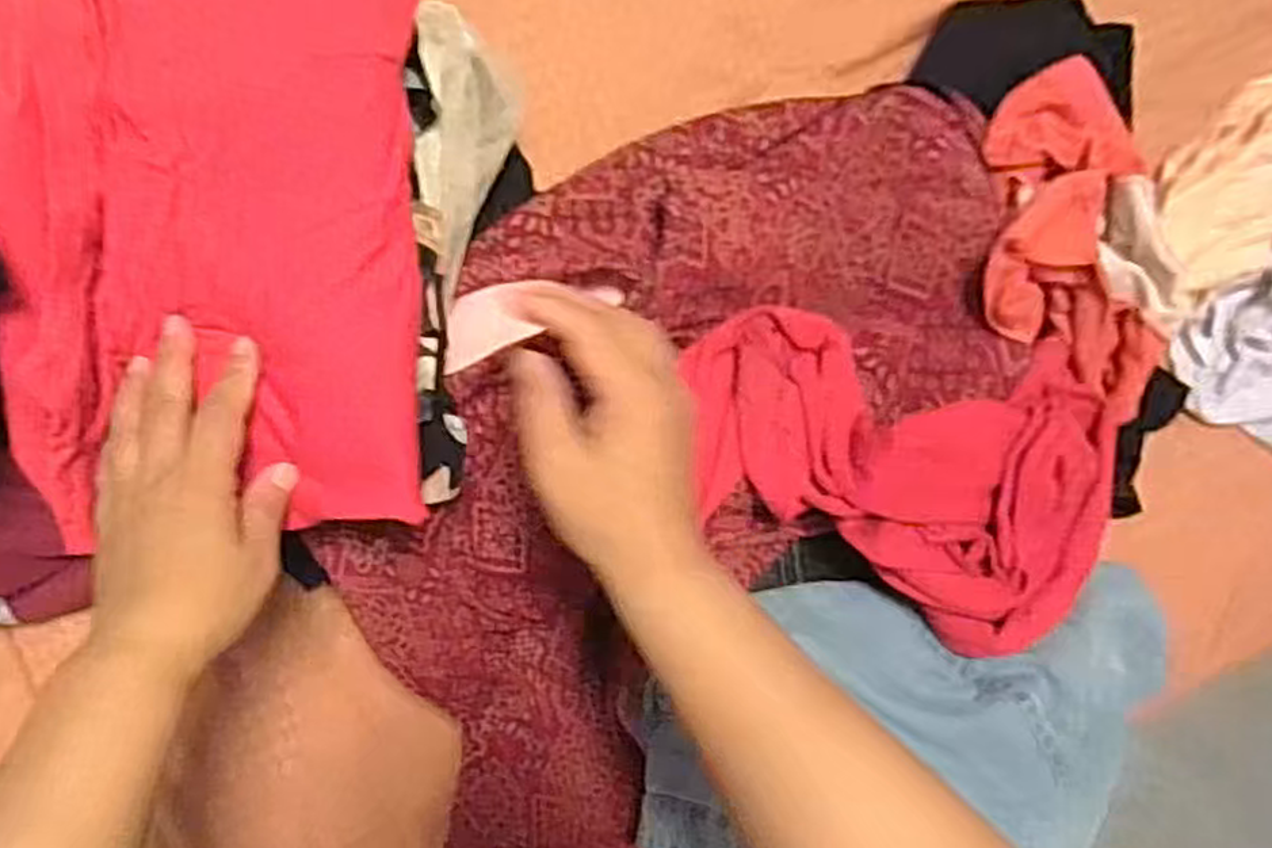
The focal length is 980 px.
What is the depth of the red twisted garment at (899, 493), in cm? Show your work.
Edge pixels: (698, 477), (1114, 477)
Real size: about 24.1 cm
Size in pixels = 1114 - 698 = 416 px
Depth = focal length * real size / size in pixels = 980 * 24.1 / 416 = 56.8 cm
